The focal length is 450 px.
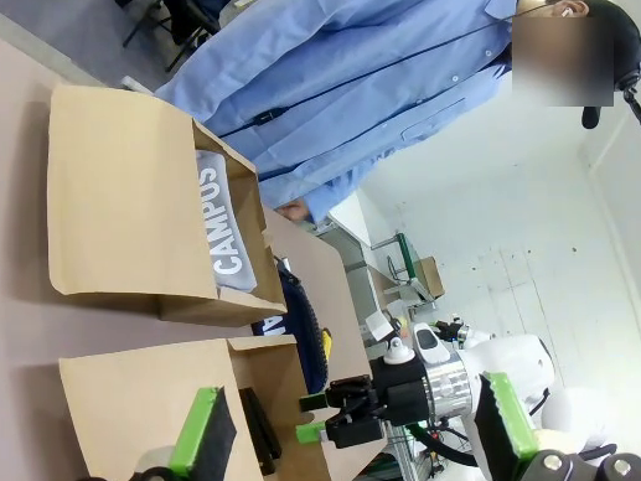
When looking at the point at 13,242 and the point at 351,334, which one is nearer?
the point at 13,242

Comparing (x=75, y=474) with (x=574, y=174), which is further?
(x=574, y=174)

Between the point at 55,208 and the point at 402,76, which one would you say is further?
the point at 402,76

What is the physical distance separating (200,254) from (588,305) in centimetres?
348.2

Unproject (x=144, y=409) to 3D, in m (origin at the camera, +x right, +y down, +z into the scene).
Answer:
(-0.149, 0.139, 0.338)

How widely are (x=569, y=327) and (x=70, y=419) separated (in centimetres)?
355.9

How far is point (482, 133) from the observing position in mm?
3046

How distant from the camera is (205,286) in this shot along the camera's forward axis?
0.454 metres

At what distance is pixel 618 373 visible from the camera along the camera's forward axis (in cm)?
286.0

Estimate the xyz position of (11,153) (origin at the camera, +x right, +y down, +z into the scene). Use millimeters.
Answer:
(-291, -86, 349)

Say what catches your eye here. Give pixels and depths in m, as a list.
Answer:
- grey pouch (220, 231): 0.529 m

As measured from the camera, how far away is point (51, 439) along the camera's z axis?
0.297 meters

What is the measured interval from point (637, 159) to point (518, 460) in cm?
337.3

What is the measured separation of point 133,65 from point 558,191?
3.277m

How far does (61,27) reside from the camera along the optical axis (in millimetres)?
1497

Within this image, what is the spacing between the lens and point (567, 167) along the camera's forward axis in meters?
3.433

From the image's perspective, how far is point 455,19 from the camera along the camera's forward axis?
25.32 inches

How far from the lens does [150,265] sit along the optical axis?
39.9 centimetres
